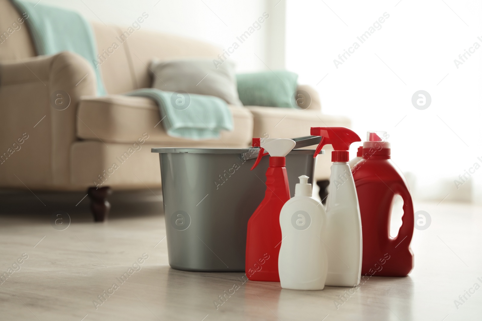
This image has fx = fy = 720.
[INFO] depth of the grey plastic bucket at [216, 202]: 4.7 feet
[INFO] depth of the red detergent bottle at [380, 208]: 4.6 feet
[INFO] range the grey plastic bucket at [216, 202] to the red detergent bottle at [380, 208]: 1.0 feet
